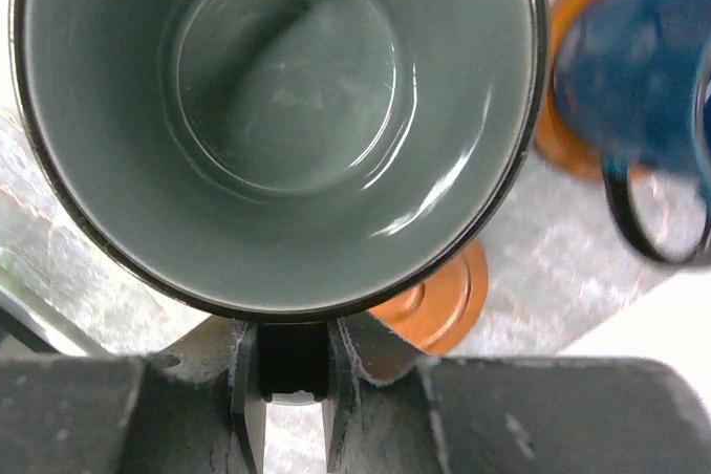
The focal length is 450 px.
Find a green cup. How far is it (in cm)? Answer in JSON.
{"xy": [281, 114], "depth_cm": 12.3}
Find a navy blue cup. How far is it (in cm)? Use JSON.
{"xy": [649, 88], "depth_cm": 15.4}
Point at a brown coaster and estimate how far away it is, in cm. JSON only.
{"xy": [433, 314], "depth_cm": 25.7}
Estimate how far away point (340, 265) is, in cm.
9.5
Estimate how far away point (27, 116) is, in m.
0.07
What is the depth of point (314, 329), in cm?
9.6
